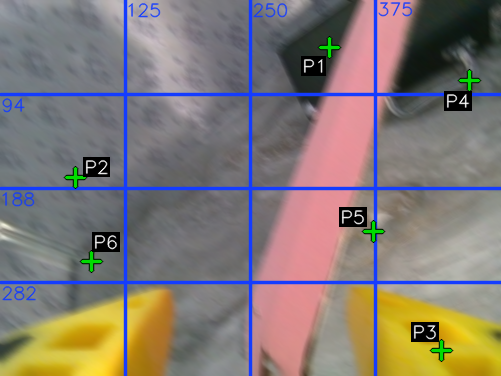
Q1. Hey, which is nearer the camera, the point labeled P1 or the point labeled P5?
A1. Should be the point labeled P5.

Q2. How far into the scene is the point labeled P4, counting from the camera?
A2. About 37 cm from the camera.

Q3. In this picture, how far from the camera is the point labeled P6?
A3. Maybe 67 cm.

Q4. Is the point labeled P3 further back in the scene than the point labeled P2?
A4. no

